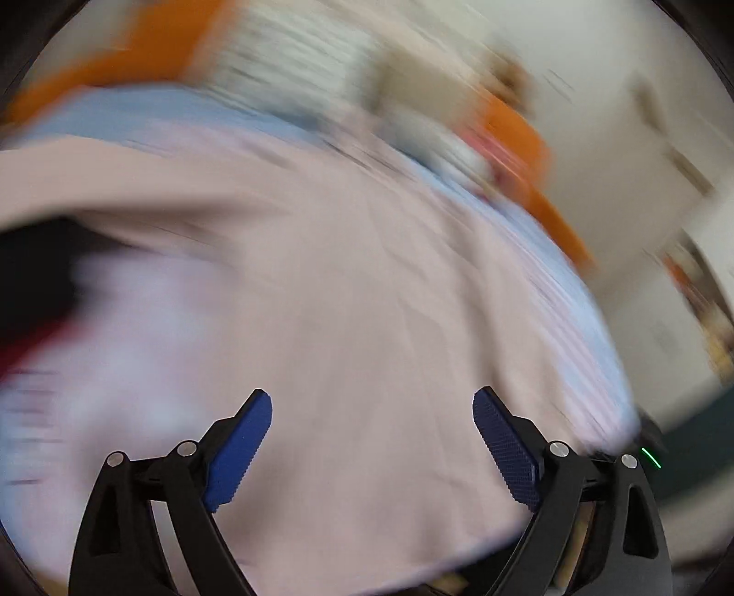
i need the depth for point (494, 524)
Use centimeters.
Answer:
I'd say 25.5 cm.
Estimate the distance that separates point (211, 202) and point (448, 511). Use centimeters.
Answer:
It's about 50.9 cm.
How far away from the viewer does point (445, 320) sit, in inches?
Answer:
About 16.3 in from the camera.
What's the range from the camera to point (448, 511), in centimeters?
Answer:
The depth is 24.4 cm.
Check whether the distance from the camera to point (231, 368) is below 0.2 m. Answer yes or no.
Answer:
no
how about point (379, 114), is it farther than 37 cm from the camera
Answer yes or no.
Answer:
yes
